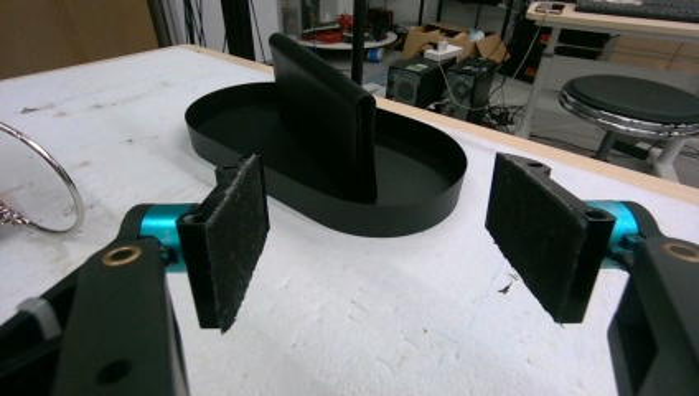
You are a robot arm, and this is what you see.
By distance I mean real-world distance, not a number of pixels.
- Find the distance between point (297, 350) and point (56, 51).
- Approximately 194.9 centimetres.
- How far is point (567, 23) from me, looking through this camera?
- Approximately 112.5 centimetres.
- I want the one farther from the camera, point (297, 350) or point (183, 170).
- Point (183, 170).
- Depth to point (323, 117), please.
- Approximately 29.4 centimetres.
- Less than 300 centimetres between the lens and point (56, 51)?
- Yes.
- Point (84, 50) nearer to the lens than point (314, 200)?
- No.
